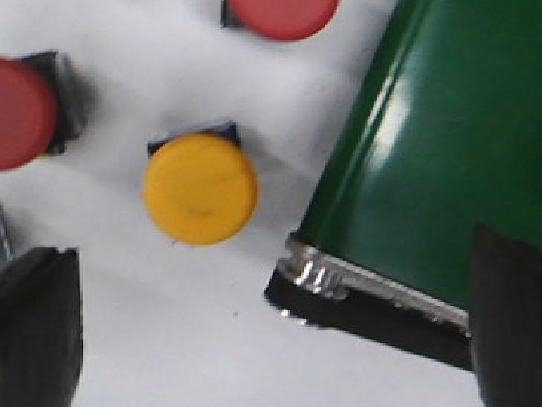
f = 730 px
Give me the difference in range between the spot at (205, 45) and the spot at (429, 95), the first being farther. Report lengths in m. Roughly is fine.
Approximately 0.06 m
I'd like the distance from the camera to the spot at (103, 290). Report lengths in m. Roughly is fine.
Approximately 0.32 m
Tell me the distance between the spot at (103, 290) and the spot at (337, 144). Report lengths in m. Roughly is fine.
Approximately 0.13 m
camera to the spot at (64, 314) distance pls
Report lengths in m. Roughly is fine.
Approximately 0.11 m
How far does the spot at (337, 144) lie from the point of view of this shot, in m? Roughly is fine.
Approximately 0.26 m
